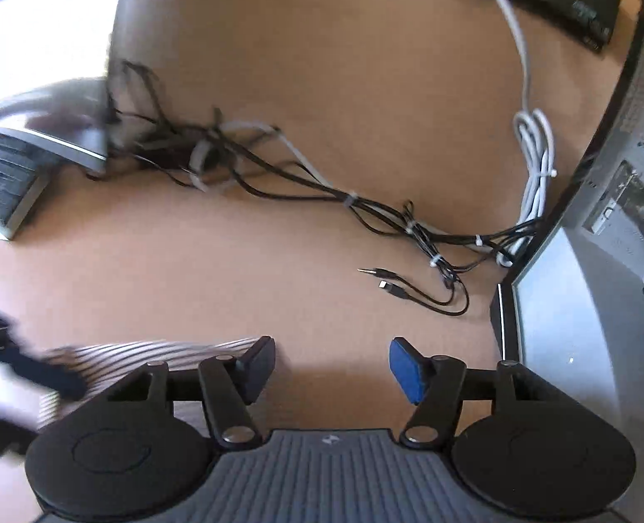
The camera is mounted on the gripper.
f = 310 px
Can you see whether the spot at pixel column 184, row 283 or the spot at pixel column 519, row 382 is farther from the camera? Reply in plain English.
That would be the spot at pixel column 184, row 283.
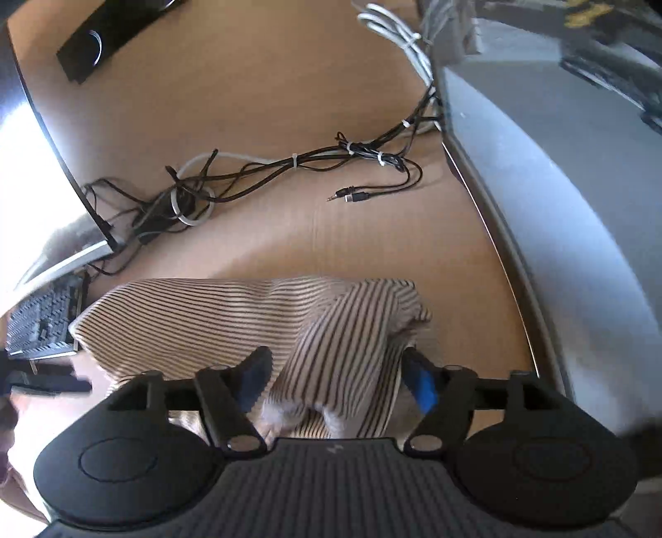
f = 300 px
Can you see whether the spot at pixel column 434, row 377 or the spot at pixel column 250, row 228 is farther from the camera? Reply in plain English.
That would be the spot at pixel column 250, row 228.
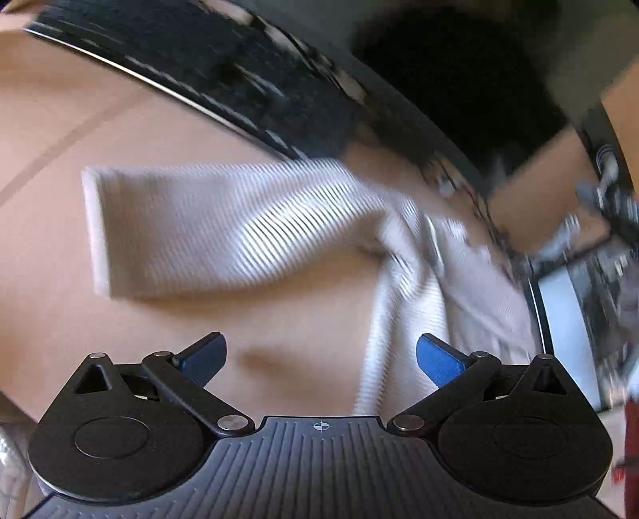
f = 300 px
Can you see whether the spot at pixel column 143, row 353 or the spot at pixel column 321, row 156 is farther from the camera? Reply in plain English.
That would be the spot at pixel column 321, row 156.
